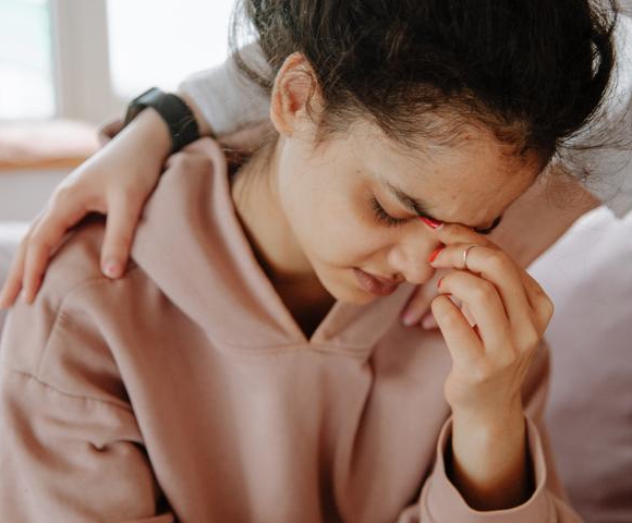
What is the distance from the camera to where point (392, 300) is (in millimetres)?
939

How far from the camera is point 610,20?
2.31 ft

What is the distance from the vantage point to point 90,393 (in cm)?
80

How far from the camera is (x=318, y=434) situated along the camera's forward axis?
0.94 meters

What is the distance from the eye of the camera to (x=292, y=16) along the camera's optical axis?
2.35 feet

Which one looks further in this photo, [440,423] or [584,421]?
[584,421]

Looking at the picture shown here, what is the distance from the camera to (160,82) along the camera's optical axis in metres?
2.76

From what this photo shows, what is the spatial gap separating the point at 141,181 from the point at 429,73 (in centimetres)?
37

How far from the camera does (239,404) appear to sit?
2.96 feet

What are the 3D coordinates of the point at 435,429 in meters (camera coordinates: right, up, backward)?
(0.15, -0.21, -0.96)

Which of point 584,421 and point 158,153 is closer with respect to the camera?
point 158,153

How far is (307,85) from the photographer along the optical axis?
2.40ft

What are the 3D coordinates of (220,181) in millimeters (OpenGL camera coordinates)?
(-109, 91, -882)

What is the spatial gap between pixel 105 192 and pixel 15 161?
167cm

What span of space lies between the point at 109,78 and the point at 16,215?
1.96 feet

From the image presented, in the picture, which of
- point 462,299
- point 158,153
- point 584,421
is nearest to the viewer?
point 462,299

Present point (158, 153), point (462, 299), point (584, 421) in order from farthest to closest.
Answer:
point (584, 421), point (158, 153), point (462, 299)

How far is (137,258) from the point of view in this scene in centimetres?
84

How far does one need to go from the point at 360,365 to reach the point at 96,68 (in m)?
2.08

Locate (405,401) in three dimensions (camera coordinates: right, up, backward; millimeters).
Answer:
(111, -173, -958)

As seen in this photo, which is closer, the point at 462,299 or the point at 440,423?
the point at 462,299

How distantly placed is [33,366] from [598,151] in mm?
641

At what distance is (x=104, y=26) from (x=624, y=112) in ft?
7.08
